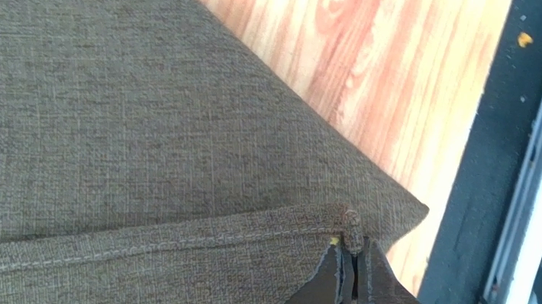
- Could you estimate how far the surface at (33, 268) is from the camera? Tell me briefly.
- The surface at (33, 268) has a depth from the camera of 7.2 inches.
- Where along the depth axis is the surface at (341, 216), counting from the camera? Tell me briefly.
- The camera sees the surface at (341, 216) at a depth of 7.0 inches.
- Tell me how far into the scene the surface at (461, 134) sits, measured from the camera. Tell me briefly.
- The camera is separated from the surface at (461, 134) by 8.1 inches.
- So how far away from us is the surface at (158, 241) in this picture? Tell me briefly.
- From the viewpoint of this photo, the surface at (158, 241) is 7.2 inches away.
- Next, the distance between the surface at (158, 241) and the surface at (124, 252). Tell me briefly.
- Between the surface at (158, 241) and the surface at (124, 252), the distance is 0.5 inches.
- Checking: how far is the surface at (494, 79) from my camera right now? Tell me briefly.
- From the viewpoint of this photo, the surface at (494, 79) is 8.8 inches away.
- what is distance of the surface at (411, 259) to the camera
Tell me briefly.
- The camera is separated from the surface at (411, 259) by 7.9 inches.
